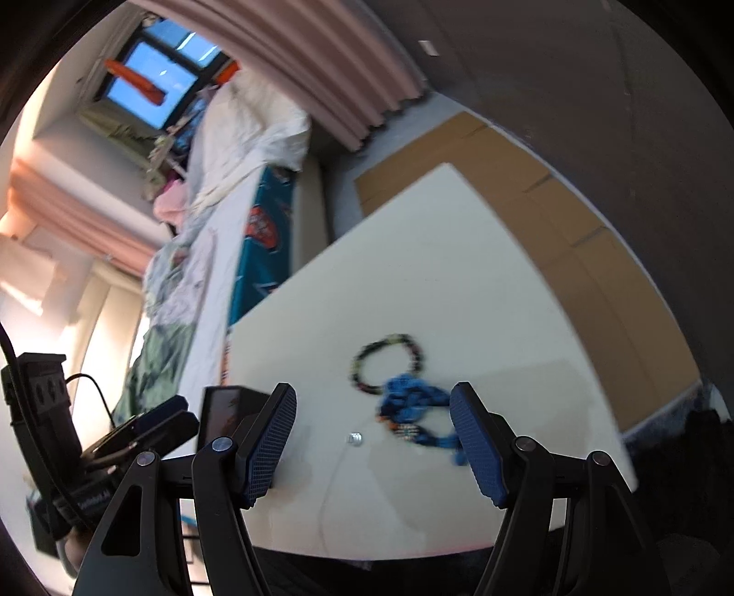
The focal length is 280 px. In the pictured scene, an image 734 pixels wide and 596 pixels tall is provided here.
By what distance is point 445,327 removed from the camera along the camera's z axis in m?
0.223

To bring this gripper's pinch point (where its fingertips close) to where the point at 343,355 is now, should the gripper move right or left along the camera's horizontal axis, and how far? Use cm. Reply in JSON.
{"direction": "left", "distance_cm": 2.8}

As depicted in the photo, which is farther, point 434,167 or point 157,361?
point 434,167

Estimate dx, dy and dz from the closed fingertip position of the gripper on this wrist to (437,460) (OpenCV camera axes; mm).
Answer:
(47, 69, 52)

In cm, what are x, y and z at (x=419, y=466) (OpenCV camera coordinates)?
(3.7, 11.3, 18.8)

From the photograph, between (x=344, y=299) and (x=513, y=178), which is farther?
(x=513, y=178)

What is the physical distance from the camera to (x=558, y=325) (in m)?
0.163

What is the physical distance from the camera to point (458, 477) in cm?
16.6

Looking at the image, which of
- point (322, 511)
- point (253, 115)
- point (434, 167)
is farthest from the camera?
point (253, 115)

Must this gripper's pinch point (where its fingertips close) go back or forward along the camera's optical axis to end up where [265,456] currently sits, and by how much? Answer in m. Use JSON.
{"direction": "back", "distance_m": 0.053}

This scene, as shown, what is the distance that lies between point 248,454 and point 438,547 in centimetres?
17.0

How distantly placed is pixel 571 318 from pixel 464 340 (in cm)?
49.0

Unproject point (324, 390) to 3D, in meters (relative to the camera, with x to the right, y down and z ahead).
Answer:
(-0.047, 0.076, 0.279)

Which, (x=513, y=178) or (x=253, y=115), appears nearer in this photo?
(x=513, y=178)

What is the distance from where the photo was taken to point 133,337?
69.55 inches

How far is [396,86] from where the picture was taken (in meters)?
1.194

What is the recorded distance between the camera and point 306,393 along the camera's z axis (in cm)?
29.3

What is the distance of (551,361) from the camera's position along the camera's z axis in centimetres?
15.9

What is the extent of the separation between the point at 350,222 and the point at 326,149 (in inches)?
26.49

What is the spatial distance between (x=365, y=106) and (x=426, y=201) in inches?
54.66

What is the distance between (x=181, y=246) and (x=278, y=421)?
133.5cm

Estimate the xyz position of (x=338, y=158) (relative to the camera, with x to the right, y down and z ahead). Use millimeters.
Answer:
(-198, -957, 1535)

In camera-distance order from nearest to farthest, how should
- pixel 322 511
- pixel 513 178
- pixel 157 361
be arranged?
pixel 322 511 < pixel 157 361 < pixel 513 178

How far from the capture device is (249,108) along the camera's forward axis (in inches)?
45.39

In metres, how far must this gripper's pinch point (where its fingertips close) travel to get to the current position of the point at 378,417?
0.111

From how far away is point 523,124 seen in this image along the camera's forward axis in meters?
0.663

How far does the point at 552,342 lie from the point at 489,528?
0.437 feet
